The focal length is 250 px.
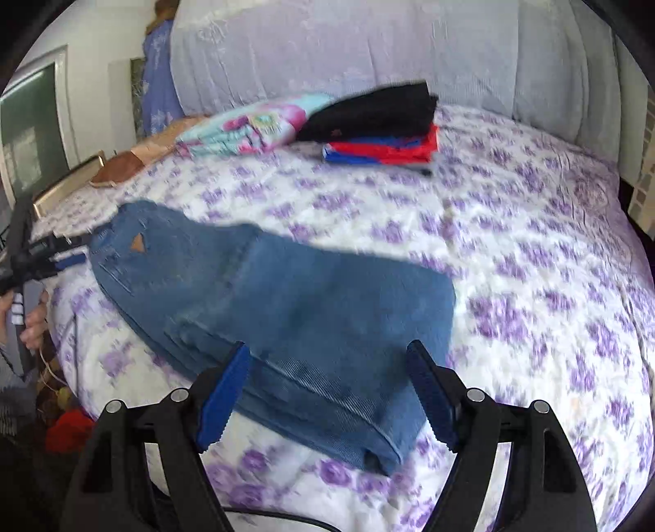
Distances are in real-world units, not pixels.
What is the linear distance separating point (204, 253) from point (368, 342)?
209 millimetres

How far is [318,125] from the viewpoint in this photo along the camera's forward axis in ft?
1.470

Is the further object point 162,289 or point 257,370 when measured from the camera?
point 162,289

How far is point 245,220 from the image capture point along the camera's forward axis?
13.53 inches

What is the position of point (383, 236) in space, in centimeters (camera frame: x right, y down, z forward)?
(6.5, -5.1, 29.4)

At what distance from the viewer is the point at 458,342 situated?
184mm

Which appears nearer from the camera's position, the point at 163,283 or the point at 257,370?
the point at 257,370

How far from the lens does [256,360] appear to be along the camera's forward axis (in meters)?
0.138

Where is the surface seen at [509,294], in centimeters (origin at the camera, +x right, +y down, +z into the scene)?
(19.2, 1.6, 21.9)

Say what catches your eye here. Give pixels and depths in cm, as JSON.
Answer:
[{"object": "jeans", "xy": [287, 303], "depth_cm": 17.5}]

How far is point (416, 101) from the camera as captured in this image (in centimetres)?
35.9

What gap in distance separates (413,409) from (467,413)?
0.183 feet

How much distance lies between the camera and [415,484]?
0.108 m

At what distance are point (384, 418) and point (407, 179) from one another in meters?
0.432

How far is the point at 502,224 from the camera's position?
323mm

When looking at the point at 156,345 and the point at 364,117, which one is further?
the point at 364,117

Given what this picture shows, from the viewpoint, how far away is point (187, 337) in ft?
0.531

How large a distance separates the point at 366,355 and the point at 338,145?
0.455 metres
